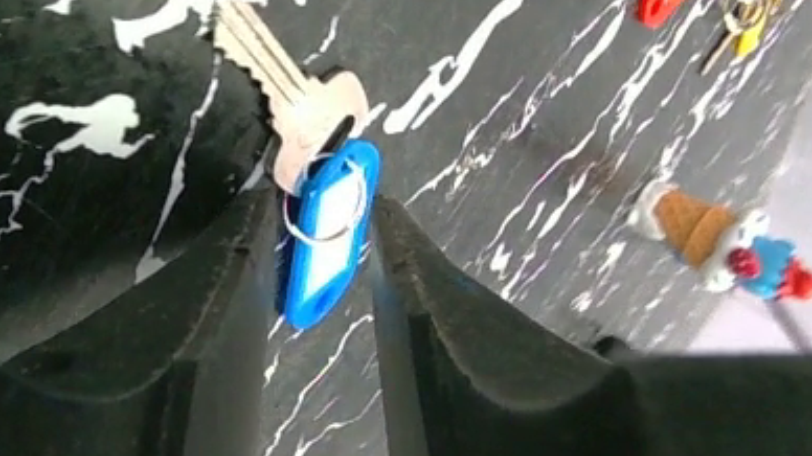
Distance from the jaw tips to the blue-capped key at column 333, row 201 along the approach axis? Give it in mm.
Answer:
7mm more.
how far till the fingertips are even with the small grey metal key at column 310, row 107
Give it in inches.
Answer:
I'd say 0.5in.
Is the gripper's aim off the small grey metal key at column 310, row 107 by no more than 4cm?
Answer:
Yes.
